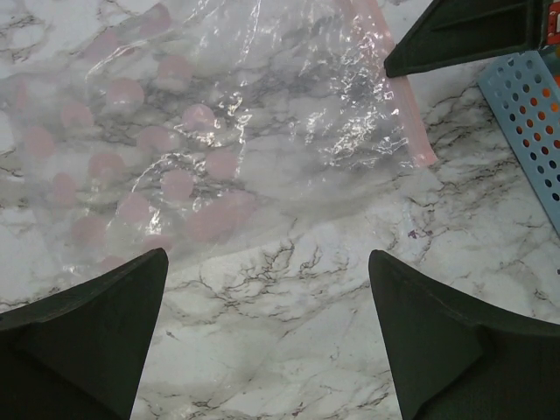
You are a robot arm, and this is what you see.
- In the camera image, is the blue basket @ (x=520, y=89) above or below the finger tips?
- Above.
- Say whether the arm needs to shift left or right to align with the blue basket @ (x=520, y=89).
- Right.
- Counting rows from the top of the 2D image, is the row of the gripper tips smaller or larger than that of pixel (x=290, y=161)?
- Larger.
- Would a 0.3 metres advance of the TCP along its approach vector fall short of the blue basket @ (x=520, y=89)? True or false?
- False.
